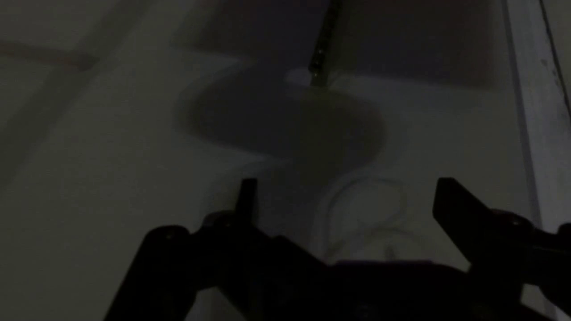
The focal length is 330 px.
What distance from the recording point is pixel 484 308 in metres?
0.070
